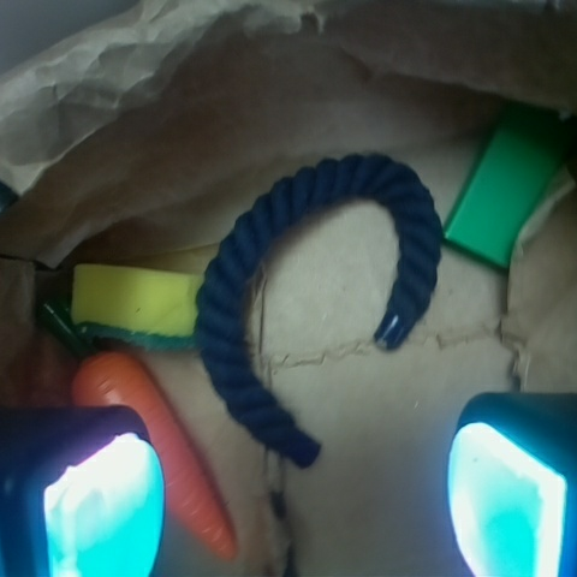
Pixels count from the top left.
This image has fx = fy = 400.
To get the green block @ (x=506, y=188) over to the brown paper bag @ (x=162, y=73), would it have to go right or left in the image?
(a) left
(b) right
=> (a)
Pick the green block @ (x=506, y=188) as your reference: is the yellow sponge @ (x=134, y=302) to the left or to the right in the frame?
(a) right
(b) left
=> (b)
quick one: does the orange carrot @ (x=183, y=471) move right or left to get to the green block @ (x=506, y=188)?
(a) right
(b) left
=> (a)
